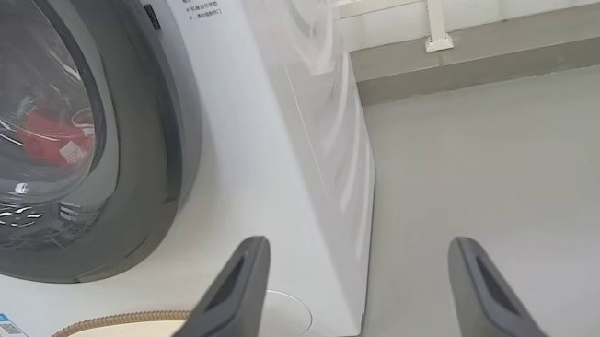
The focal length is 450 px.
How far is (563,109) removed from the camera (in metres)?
1.004

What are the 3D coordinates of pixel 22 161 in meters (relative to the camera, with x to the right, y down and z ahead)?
(-0.359, -0.007, 0.621)

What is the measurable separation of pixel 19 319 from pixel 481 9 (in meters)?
1.412

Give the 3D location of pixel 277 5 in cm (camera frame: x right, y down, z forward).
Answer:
(-2.2, -16.3, 48.0)

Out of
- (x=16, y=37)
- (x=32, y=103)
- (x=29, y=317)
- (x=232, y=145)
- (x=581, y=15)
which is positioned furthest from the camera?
(x=581, y=15)

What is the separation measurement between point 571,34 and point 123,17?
1.178 metres

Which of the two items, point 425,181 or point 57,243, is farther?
point 425,181

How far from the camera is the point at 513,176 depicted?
2.790ft

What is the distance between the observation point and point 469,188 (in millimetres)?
862

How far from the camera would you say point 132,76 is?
1.279ft

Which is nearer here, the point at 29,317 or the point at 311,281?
the point at 311,281

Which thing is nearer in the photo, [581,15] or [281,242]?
[281,242]

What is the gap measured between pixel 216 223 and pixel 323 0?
37.7cm

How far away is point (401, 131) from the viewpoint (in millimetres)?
1141

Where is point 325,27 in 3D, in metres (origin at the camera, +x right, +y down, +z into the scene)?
(0.038, -0.205, 0.683)

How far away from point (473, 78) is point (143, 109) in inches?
40.41

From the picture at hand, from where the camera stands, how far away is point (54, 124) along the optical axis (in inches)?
24.44

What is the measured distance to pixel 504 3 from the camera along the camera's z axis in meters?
1.381

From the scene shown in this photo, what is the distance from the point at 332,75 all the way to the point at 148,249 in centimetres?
36.5

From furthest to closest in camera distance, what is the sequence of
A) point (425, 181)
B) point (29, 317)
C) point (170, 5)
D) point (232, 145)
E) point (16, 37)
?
point (425, 181) → point (29, 317) → point (16, 37) → point (232, 145) → point (170, 5)

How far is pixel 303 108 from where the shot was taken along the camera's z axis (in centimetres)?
51.0

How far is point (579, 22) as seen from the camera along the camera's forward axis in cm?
121.3

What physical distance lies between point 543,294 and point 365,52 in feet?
3.393
